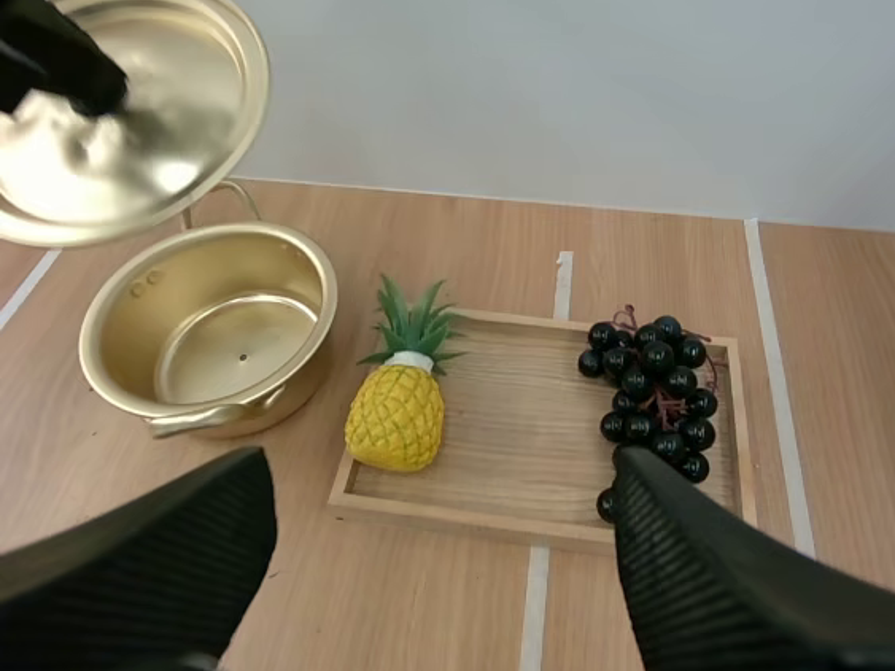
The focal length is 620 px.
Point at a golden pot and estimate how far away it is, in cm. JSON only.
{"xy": [202, 334], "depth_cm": 47.2}
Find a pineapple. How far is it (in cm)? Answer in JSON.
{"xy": [398, 412], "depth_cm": 37.0}
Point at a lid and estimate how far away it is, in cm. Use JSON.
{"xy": [83, 182], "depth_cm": 30.5}
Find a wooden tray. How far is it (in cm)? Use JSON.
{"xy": [520, 469], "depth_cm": 40.7}
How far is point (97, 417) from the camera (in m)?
0.440
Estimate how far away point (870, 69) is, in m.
0.434
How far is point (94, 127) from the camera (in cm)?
31.1
